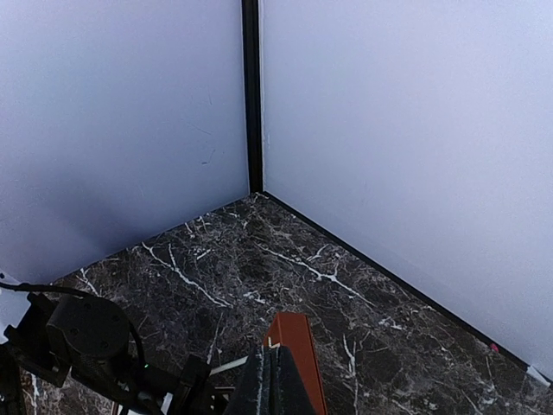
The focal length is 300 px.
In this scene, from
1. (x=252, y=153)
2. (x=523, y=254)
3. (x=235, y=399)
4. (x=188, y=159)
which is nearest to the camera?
(x=235, y=399)

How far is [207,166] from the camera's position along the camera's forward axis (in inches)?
30.08

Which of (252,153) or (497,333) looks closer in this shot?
(497,333)

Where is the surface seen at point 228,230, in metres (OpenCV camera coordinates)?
(-0.094, 0.052, 0.695)

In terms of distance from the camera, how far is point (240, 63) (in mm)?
684

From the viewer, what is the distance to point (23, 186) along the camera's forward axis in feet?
1.54

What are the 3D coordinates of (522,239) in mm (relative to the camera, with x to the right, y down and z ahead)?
(393, 49, 339)

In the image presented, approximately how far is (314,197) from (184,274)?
352 mm

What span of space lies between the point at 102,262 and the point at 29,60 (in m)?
0.46

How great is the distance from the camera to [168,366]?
1.326 feet

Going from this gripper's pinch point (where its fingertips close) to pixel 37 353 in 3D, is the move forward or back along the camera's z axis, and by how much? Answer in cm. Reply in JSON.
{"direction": "forward", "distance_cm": 10.6}

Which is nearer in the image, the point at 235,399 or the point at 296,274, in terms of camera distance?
the point at 235,399

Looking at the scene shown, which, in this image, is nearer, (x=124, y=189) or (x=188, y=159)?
(x=124, y=189)

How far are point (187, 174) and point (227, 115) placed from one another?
183mm

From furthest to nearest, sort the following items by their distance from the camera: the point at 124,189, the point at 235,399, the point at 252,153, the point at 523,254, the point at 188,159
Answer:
the point at 252,153 > the point at 188,159 > the point at 124,189 > the point at 523,254 > the point at 235,399

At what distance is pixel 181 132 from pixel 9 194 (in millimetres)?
423

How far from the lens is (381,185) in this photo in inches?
21.30

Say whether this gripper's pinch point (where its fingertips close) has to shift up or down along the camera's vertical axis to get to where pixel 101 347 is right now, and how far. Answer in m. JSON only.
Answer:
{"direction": "down", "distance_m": 0.054}

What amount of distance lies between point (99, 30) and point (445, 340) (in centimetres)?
86.5

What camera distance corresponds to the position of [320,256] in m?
0.62

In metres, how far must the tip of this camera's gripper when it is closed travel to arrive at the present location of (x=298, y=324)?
0.16

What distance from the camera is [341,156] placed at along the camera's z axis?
1.952 feet

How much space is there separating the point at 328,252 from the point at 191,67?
518mm

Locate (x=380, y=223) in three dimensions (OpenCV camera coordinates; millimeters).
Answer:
(229, 31, 573)

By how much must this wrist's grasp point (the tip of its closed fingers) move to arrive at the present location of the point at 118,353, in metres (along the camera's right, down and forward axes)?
(-0.116, 0.060, 0.096)

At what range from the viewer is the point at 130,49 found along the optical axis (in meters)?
0.51

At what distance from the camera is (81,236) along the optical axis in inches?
23.87
